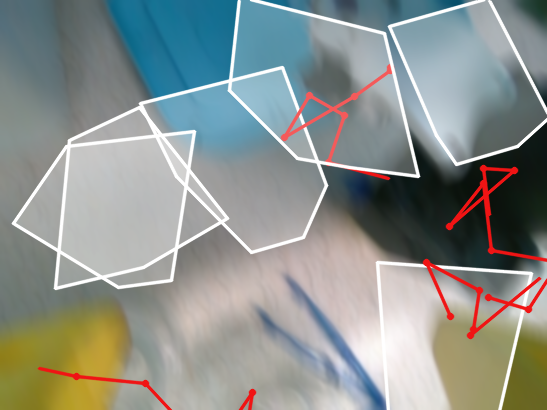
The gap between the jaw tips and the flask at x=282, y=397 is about 12.5 cm.
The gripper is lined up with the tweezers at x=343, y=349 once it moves 4.0 cm to the right and 9.9 cm down.
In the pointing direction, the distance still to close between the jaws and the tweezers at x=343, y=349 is 7.4 cm.
